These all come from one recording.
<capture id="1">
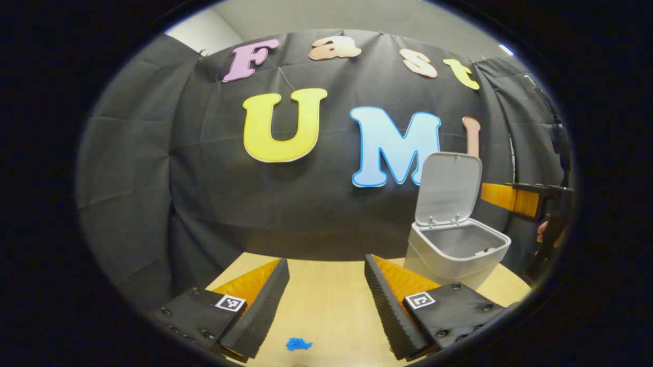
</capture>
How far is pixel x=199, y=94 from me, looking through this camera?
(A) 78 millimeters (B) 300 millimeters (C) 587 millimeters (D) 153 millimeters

C

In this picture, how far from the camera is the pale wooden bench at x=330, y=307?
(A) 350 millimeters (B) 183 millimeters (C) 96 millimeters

A

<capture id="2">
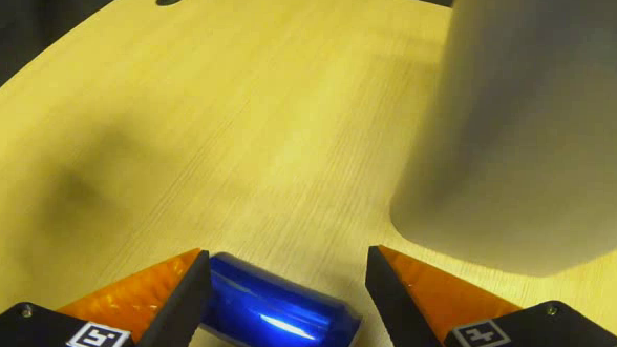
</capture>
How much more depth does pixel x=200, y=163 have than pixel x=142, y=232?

33 millimeters

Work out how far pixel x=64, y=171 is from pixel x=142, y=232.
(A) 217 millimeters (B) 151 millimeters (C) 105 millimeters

C

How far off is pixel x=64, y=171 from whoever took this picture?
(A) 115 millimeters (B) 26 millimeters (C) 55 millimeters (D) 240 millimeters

D

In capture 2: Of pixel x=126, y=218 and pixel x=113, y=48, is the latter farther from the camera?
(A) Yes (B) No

A

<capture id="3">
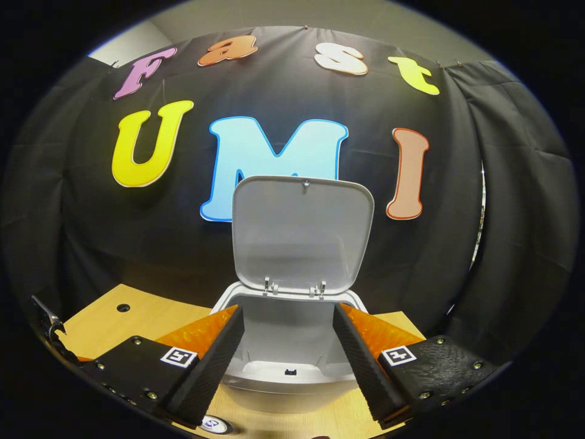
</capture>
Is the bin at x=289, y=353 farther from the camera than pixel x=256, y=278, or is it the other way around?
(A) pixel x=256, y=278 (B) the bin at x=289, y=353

B

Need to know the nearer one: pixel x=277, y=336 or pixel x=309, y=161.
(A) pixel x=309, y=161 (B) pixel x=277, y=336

B

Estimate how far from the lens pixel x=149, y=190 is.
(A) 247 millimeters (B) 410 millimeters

B

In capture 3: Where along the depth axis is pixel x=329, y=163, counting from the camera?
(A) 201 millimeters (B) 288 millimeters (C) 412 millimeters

C

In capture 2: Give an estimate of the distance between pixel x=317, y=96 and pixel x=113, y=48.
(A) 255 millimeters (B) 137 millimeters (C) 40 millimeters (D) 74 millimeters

A

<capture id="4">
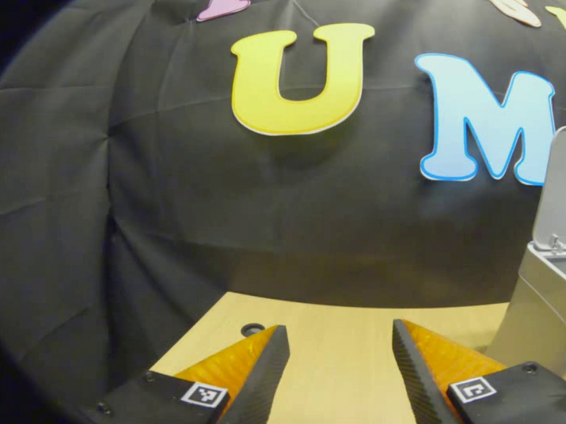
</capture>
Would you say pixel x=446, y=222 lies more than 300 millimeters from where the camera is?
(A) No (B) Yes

B

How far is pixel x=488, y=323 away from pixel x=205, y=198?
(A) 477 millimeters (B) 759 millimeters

B

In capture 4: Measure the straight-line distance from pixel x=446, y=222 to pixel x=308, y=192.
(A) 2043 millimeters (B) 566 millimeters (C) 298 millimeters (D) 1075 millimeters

C

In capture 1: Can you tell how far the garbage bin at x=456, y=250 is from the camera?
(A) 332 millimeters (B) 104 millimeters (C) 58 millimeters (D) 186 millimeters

A

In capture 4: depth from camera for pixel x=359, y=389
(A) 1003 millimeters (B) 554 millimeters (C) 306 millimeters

C

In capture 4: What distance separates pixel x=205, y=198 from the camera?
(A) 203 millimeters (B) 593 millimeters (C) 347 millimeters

B

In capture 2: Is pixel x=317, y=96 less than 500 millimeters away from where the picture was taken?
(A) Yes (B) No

A

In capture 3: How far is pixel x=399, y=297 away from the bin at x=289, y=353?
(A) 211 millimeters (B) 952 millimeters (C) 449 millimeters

C

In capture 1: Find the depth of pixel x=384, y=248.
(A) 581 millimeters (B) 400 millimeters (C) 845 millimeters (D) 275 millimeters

A

